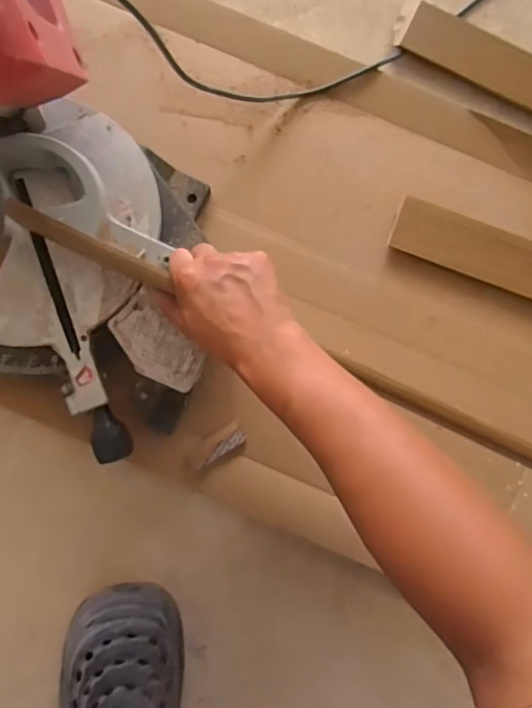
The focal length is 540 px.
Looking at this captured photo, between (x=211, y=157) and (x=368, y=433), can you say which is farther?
(x=211, y=157)

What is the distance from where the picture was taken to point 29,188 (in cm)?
51.0

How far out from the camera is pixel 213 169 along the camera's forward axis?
614 millimetres

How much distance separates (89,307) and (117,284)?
0.114 feet

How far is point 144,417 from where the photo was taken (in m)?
0.587

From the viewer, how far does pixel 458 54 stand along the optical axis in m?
0.625

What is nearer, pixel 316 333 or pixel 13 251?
pixel 13 251

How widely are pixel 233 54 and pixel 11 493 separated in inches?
22.32

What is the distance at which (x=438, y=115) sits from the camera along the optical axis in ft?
2.089

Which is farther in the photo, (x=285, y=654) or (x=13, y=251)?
(x=285, y=654)

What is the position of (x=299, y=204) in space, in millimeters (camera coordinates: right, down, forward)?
(39, -179, 633)

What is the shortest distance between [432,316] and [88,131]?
0.433 meters

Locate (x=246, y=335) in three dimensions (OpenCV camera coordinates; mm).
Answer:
(-16, -16, 419)

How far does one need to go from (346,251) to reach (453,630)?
0.409m

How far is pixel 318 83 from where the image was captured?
0.622 m

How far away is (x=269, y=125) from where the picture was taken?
61.8cm

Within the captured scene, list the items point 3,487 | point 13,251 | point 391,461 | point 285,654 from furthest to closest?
point 285,654 > point 3,487 > point 13,251 > point 391,461

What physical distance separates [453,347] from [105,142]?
1.466 feet

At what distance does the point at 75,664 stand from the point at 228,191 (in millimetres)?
517

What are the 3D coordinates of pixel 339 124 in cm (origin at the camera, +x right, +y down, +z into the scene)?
(8.8, -27.6, 63.2)

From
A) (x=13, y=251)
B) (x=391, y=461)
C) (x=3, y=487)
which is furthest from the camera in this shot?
(x=3, y=487)

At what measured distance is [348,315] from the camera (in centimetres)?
63.5

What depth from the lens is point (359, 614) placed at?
637 mm
